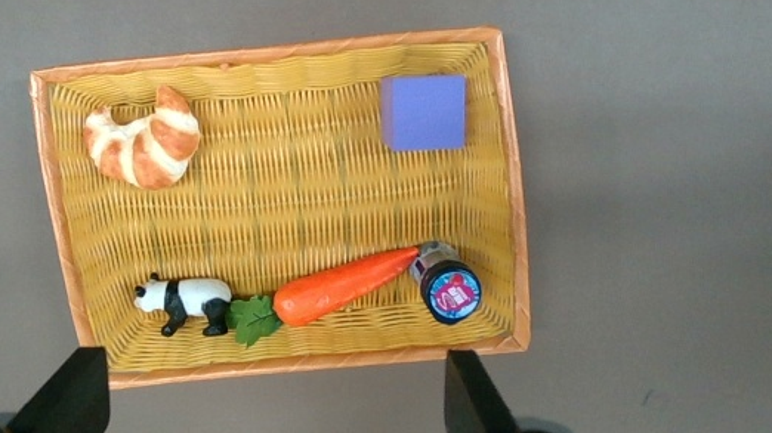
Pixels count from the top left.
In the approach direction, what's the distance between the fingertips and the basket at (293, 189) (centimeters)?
38.2
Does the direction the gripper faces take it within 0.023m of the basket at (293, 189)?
yes
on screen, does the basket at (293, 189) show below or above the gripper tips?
above
